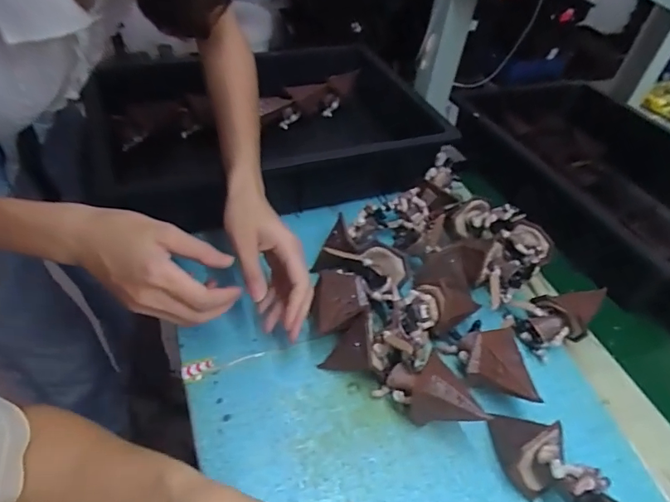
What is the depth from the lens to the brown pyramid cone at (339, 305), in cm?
47.2
